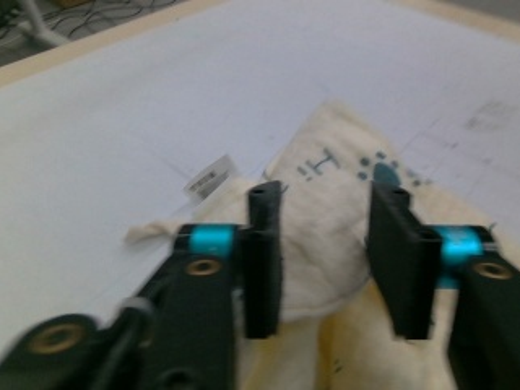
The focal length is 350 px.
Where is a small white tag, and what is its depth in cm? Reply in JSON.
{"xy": [220, 171], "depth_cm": 21.0}
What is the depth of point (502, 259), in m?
0.072
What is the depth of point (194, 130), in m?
0.238
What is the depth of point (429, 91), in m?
0.280
